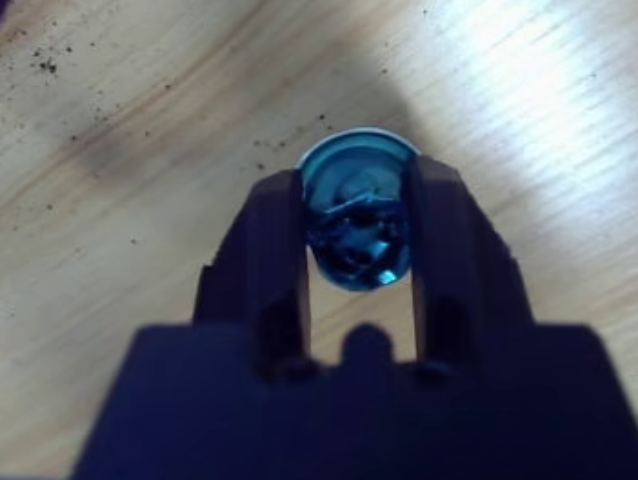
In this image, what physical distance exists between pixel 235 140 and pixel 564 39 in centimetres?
7.7

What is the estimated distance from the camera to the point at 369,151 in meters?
0.117

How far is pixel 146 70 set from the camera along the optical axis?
12.4cm

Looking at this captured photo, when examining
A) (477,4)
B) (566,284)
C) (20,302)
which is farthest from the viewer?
(20,302)

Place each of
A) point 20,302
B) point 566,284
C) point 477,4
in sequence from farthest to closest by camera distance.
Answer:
1. point 20,302
2. point 566,284
3. point 477,4

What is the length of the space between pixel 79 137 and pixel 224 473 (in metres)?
0.109

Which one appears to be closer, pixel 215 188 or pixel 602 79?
pixel 602 79

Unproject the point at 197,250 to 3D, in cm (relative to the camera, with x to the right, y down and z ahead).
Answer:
(-3.1, 0.2, 14.3)

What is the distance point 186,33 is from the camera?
4.69 inches

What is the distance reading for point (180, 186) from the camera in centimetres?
13.6

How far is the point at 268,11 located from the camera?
11.4cm

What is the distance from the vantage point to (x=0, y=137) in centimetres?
13.7

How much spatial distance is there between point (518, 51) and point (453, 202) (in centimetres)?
4.5

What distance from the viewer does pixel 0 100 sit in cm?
13.3

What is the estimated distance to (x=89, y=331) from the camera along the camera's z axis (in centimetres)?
16.0

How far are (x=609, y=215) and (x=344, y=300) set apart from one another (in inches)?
2.72

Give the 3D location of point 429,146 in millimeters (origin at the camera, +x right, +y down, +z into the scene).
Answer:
(26, -22, 122)

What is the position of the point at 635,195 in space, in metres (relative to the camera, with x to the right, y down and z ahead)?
(0.074, -0.010, 0.120)

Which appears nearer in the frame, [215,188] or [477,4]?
[477,4]

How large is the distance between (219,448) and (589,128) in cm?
10.4

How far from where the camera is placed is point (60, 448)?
0.182 m

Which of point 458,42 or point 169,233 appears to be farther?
point 169,233
